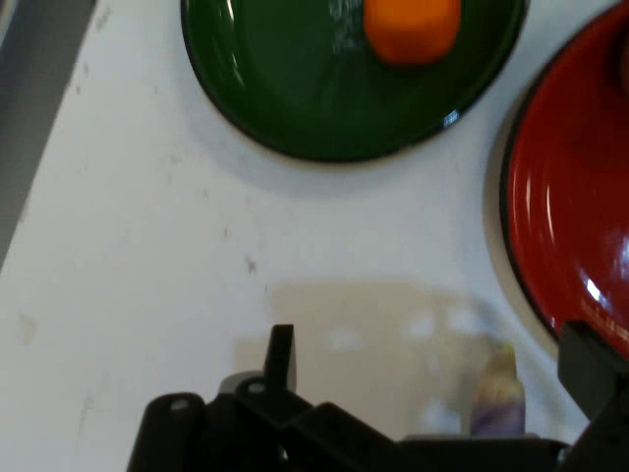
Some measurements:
Q: What's the distance from my viewpoint to the green plate seen at (285, 108)?
[A] 2420 millimetres
[B] 407 millimetres
[C] 1336 millimetres
[D] 737 millimetres
A: B
Q: How much more depth does the spot at pixel (46, 383) have than the spot at pixel (566, 115)?
[A] 151 millimetres
[B] 17 millimetres
[C] 73 millimetres
[D] 35 millimetres
A: C
Q: Estimate depth: the spot at pixel (44, 205).
[A] 292 millimetres
[B] 191 millimetres
[C] 449 millimetres
A: C
Q: The spot at pixel (566, 115) from the spot at pixel (507, 20), distance?
[A] 41 millimetres
[B] 67 millimetres
[C] 25 millimetres
A: B
Q: Is the spot at pixel (507, 20) nearer than 100 millimetres to the camera or not?
[A] No
[B] Yes
A: A
Q: What's the distance to the spot at pixel (313, 376) from the camera position?
[A] 391 millimetres
[B] 1247 millimetres
[C] 698 millimetres
A: A
Q: The spot at pixel (44, 205) is how far from the spot at pixel (313, 376)?
[A] 239 millimetres
[B] 129 millimetres
A: A
